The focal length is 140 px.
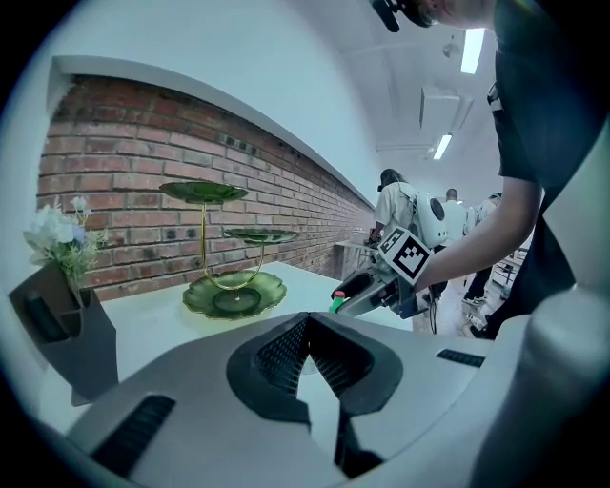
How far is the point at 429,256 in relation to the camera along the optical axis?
0.196 meters

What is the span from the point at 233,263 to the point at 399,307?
666mm

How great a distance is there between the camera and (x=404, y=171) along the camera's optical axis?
308.9 centimetres

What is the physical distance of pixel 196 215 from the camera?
18.72 inches

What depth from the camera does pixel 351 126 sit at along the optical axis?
136.0cm

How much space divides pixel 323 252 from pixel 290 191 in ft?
2.455

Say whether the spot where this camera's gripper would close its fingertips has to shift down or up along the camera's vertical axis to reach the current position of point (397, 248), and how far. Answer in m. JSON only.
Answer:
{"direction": "up", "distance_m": 0.046}

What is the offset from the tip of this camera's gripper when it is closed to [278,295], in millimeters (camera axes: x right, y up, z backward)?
(-73, -72, -219)

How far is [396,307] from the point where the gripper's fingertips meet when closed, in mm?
215

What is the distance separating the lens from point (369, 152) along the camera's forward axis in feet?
7.278

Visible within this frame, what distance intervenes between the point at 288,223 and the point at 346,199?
120.9 cm

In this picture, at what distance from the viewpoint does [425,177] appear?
2.991 m

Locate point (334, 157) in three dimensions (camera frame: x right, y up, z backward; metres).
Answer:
(0.231, 0.708, -1.069)

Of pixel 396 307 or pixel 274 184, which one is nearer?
pixel 396 307

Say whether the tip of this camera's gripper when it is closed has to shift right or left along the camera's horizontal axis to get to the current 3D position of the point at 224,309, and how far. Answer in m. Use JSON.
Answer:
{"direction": "left", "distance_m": 0.190}

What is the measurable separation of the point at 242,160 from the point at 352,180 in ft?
4.163

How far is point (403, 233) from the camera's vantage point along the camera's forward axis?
0.689ft

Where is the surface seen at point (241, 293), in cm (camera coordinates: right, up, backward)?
(-17.6, -13.5, -36.3)

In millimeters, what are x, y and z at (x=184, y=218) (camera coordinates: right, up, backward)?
(-451, 93, -437)

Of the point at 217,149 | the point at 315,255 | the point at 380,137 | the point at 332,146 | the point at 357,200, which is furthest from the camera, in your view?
the point at 380,137

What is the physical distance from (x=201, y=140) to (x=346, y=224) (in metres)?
1.815

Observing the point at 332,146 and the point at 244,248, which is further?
the point at 332,146

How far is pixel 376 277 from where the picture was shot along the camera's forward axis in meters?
0.248

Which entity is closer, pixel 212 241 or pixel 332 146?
pixel 212 241

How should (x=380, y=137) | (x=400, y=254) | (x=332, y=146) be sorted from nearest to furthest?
(x=400, y=254) < (x=332, y=146) < (x=380, y=137)

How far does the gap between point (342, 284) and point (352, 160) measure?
1.612m

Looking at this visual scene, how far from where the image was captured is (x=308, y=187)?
107.6cm
